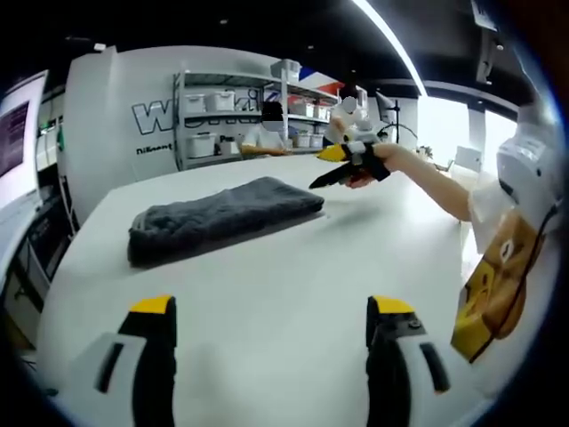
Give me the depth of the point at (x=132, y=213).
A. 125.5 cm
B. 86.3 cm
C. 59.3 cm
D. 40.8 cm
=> D
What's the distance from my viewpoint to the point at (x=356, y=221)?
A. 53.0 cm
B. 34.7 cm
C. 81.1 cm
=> B
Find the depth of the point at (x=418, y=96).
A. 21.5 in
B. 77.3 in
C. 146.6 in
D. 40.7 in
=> C
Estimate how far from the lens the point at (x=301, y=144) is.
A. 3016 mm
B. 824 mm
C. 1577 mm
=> A
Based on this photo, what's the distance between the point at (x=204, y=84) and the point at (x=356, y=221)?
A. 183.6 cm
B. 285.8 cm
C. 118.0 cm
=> B
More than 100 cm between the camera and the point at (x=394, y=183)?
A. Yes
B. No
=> B
